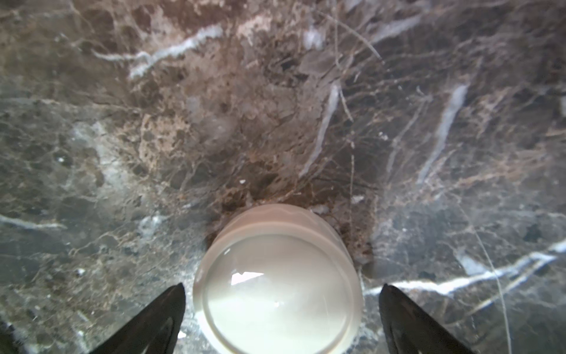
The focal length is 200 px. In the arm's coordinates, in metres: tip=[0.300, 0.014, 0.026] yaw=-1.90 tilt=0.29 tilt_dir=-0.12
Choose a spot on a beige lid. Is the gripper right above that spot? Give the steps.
Beige lid: at (276, 306)
Where the gripper would land: (281, 295)
Offset right in the picture ≈ -0.003 m
Offset up in the picture ≈ -0.002 m
Picture right, in the arm's axes = (cos(yaw), sin(yaw)) = (cos(-1.90), sin(-1.90)) = (-0.323, -0.946)
Picture up, in the arm's axes = (-sin(yaw), cos(yaw)) = (0.946, -0.323)
Move = offset right × picture right + offset up × picture up = -0.003 × (-0.323, -0.946) + (-0.002) × (0.946, -0.323) = (-0.001, 0.003) m
Target = tip + move = (0.300, 0.014) + (-0.001, 0.003) = (0.299, 0.017) m
Length of the move = √((-0.001)² + 0.003²) = 0.003 m
Lined up (within 0.02 m)? 0.003 < 0.02, so yes
